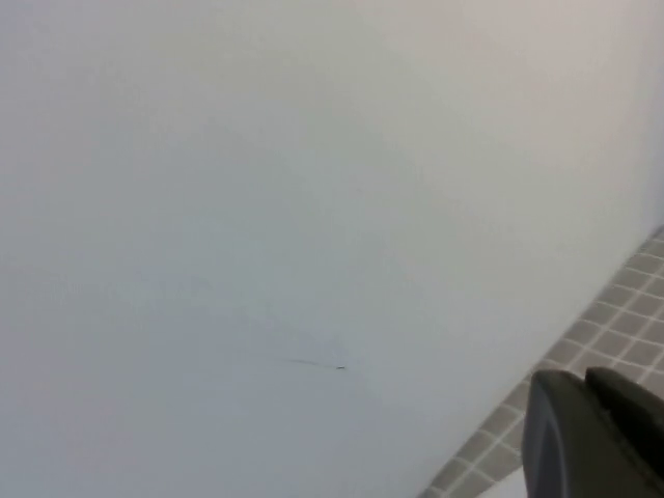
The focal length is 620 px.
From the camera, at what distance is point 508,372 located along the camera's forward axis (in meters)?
0.755

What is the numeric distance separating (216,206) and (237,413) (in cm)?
16.7

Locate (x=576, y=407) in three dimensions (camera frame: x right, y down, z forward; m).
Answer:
(0.037, 0.022, 0.094)

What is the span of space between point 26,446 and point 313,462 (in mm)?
251

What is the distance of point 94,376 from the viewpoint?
0.415 meters

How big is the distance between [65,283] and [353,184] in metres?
0.244

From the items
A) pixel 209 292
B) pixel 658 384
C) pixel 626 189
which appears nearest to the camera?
pixel 209 292

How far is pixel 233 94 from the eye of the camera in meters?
0.436

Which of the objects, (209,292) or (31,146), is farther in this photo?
(209,292)

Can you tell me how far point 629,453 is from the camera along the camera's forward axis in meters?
0.082

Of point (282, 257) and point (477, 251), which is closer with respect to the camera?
point (282, 257)

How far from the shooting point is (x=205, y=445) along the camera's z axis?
1.584ft

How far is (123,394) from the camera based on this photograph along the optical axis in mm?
431

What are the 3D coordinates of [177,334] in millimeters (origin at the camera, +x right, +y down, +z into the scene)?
(-107, 56, 449)

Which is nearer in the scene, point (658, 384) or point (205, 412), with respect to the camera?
point (205, 412)

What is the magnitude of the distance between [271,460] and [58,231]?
264mm

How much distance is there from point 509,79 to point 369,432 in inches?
15.20

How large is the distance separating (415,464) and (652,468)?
61.4cm

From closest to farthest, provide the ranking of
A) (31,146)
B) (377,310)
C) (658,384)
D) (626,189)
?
(31,146) → (377,310) → (658,384) → (626,189)

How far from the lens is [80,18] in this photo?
0.363 m

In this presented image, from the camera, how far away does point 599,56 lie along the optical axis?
76.4cm

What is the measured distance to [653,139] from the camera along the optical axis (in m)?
0.911

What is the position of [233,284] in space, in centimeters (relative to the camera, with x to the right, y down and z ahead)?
(-7.1, 2.1, 47.1)
